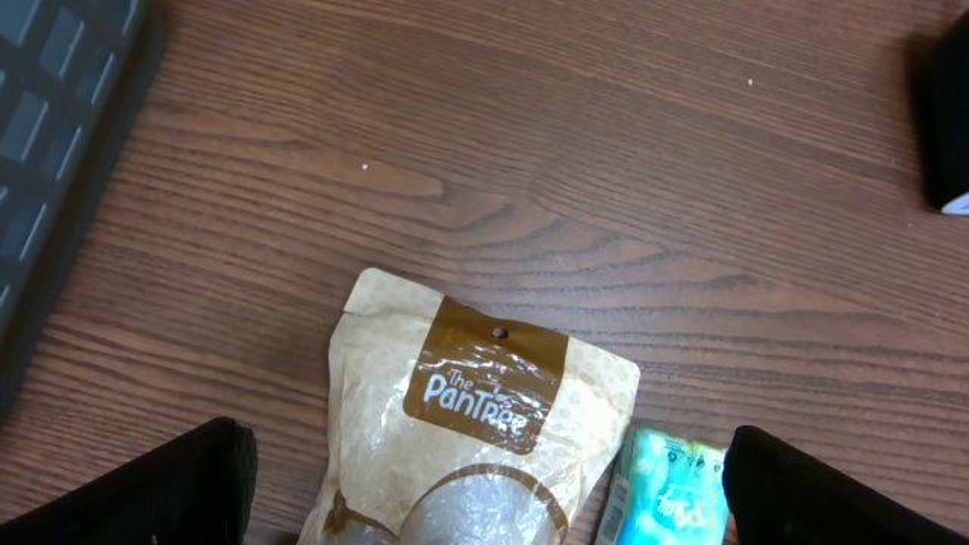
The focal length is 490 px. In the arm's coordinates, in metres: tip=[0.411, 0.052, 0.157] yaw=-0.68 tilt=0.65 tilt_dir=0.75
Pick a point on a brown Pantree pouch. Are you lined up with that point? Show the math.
Brown Pantree pouch: at (482, 403)
Where the gripper would land if lowered vertically: (453, 399)
Gap right in the picture ≈ 0.013 m
Gap up in the picture ≈ -0.002 m
Picture right, in the arm's axes = (cos(yaw), sin(yaw)) = (cos(-0.68), sin(-0.68)) = (0.778, -0.629)
Picture up, in the arm's axes = (-sin(yaw), cos(yaw)) = (0.629, 0.778)
Move = gap right × picture right + gap up × picture up = 0.013 × (0.778, -0.629) + (-0.002) × (0.629, 0.778) = (0.009, -0.010) m
Goal = tip + move = (0.411, 0.052) + (0.009, -0.010) = (0.420, 0.042) m
Length of the move = √(0.009² + (-0.010)²) = 0.013 m
Lined up (within 0.02 m)? 0.013 < 0.02, so yes
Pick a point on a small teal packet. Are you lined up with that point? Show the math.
Small teal packet: at (668, 509)
Where the gripper would land if lowered vertically: (453, 399)
Gap right in the picture ≈ 0.103 m
Gap up in the picture ≈ -0.051 m
Picture right, in the arm's axes = (cos(yaw), sin(yaw)) = (cos(-0.68), sin(-0.68)) = (0.778, -0.629)
Picture up, in the arm's axes = (-sin(yaw), cos(yaw)) = (0.629, 0.778)
Move = gap right × picture right + gap up × picture up = 0.103 × (0.778, -0.629) + (-0.051) × (0.629, 0.778) = (0.048, -0.104) m
Goal = tip + move = (0.411, 0.052) + (0.048, -0.104) = (0.459, -0.052) m
Length of the move = √(0.048² + (-0.104)²) = 0.115 m
Lined up (within 0.02 m)? 0.115 ≥ 0.02, so no
